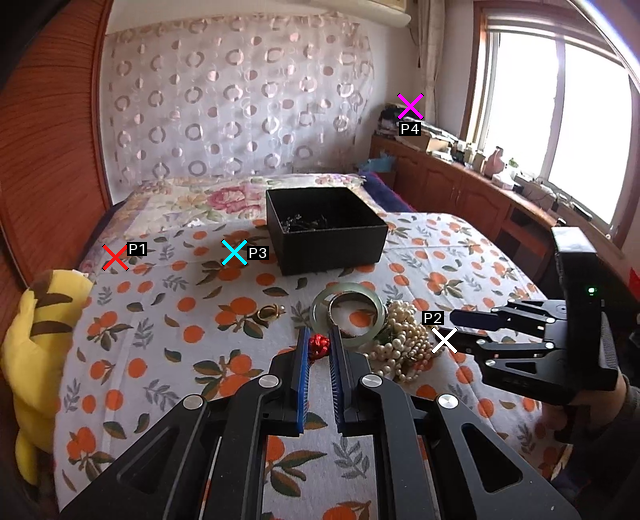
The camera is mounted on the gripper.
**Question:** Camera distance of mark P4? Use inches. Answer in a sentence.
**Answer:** The camera sees mark P4 at a depth of 73.2 inches.

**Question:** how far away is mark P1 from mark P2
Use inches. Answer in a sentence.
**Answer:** As the crow flies, mark P2 to mark P1 is 17.0 inches.

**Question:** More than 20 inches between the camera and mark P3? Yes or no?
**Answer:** No

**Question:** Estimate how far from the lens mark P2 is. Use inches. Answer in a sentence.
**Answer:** Mark P2 sits 7.8 inches from the camera.

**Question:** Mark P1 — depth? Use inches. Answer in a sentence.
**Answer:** Measured from the camera, mark P1 is 10.8 inches away.

